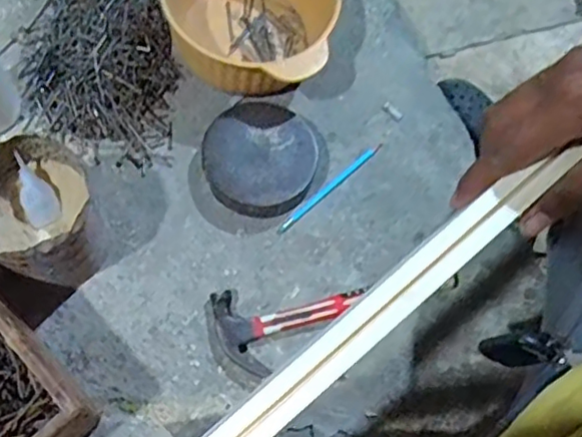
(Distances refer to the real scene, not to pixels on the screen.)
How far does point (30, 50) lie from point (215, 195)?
0.317m

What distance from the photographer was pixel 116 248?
0.752m

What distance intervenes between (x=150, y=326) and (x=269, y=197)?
0.200m

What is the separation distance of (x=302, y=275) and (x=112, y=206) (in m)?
0.243

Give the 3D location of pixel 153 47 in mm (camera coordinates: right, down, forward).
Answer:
(-181, -225, 842)

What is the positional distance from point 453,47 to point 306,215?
62.0 centimetres

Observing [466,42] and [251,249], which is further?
[466,42]

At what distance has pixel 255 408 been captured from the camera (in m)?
0.332

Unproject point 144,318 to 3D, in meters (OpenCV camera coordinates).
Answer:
(-0.166, 0.113, 0.723)

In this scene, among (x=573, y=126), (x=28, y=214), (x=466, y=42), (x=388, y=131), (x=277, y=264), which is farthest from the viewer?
(x=466, y=42)

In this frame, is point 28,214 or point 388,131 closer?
point 28,214

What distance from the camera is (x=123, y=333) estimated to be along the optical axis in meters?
0.713

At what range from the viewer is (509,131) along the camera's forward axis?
341 mm

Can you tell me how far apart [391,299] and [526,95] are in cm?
12.8

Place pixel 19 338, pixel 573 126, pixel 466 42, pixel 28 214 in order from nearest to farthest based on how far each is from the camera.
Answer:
pixel 573 126
pixel 19 338
pixel 28 214
pixel 466 42

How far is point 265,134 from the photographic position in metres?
0.780

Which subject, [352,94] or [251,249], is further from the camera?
[352,94]

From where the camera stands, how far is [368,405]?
0.726m

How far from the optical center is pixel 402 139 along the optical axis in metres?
0.840

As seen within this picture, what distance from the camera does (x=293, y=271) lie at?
0.763 m

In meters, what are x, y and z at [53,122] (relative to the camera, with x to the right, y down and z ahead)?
(-0.296, -0.120, 0.790)

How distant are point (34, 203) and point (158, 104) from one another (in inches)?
8.59

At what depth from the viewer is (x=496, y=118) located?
359mm
